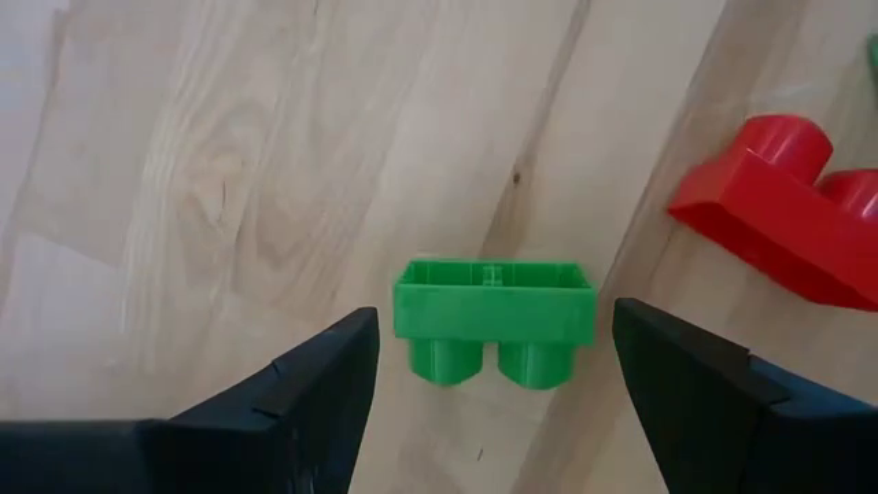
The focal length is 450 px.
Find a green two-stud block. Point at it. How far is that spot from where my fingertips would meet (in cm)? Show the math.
Where the fingertips would meet: at (483, 329), depth ≈ 11.0 cm
Green two-stud block: at (495, 305), depth ≈ 12.6 cm
Ahead = object depth − fingertip depth = 12.6 − 11.0 = 1.6 cm
Right of the fingertips ≈ 0.5 cm
Down from the fingertips ≈ -0.4 cm
Distance = √(ahead² + right² + down²) = √(1.6² + 0.5² + (-0.4)²) = 1.7 cm
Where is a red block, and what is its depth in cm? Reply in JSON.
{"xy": [782, 206], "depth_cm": 12.2}
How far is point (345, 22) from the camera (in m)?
0.159
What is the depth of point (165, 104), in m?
0.169
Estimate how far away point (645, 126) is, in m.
0.154
